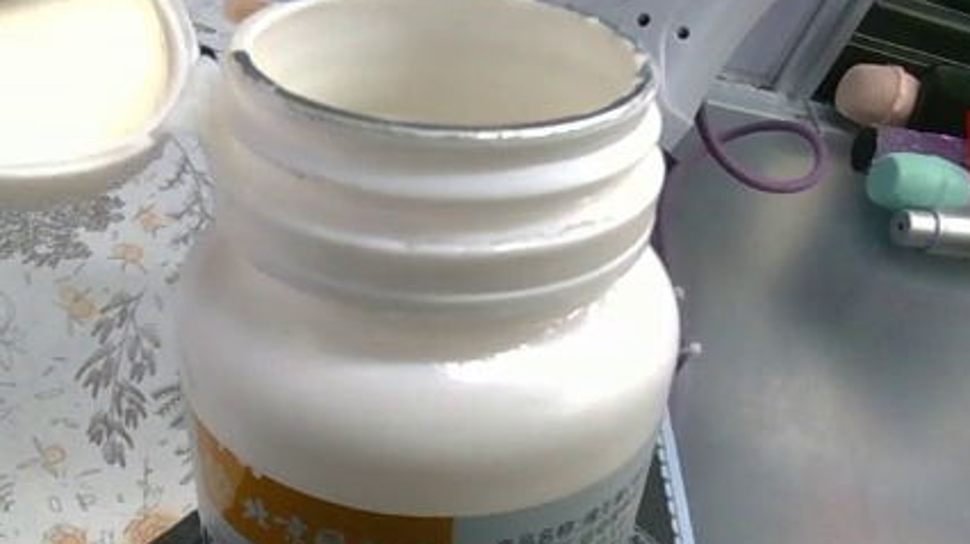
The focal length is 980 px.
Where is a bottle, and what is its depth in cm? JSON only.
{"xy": [426, 308], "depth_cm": 7.5}
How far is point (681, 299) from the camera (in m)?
0.607
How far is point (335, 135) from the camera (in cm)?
7.0
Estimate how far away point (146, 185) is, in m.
0.561
